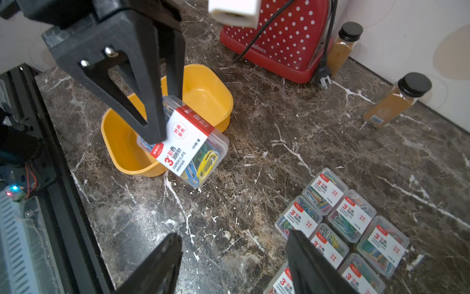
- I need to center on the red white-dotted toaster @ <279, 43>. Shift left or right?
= right
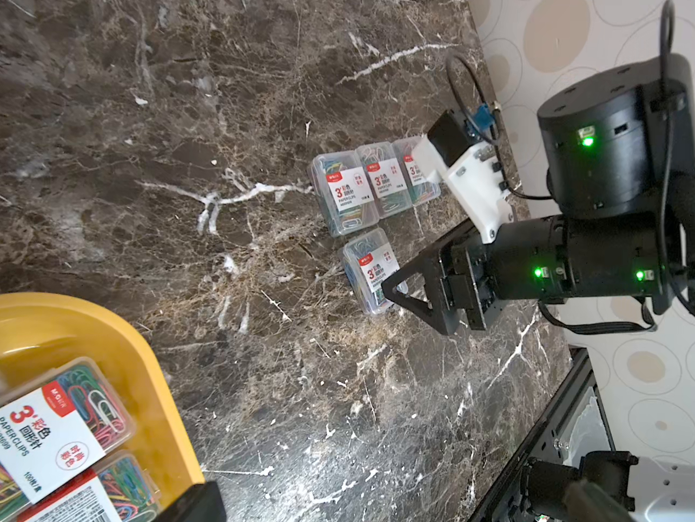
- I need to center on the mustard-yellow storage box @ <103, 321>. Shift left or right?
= left
